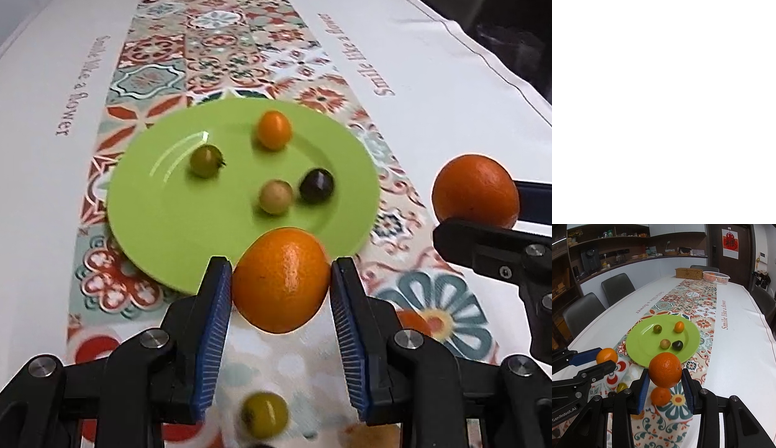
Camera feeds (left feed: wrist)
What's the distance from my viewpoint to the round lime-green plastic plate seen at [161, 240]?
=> 270 mm
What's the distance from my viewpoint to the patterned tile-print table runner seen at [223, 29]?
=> 532 mm
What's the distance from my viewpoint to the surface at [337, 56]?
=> 473 mm
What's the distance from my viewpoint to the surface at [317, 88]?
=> 422 mm
